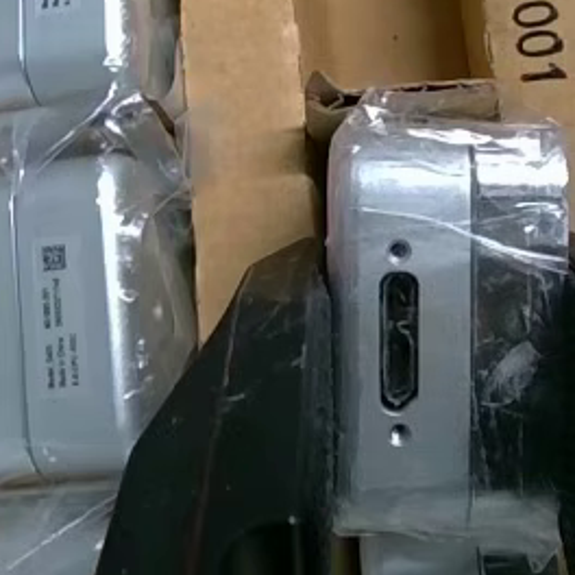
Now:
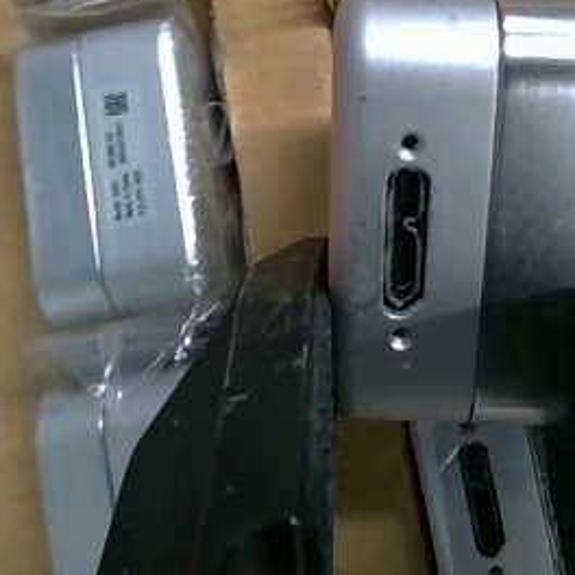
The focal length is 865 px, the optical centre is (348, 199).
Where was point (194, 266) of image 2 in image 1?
[115, 60]
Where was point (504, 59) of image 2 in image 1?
moved
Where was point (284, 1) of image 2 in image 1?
out of view
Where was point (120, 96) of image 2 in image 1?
out of view
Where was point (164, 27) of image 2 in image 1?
out of view
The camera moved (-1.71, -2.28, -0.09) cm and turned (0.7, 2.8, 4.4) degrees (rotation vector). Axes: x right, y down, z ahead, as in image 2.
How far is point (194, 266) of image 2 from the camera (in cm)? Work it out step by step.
In image 1: (115, 60)
Lens distortion: small
Corrected for the turn = (115, 60) rotated by (-0.7, -2.8, -4.4) degrees = (60, 89)
Disparity in y = 89 - 266 = -177 px
Pixels from centre = 89 - 199 = -110 px
Depth = (focal length * move down - pixels from centre * move ahead) / disparity = (865 * (-2.28) - (-110) * (-0.09)) / (-177) = (-1972.2 - 9.9) / (-177) = -1982.1 / (-177) = 11.2 cm
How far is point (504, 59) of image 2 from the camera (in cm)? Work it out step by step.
In image 1: it moved, so can't triangulate
Depth ~ 7.8 cm
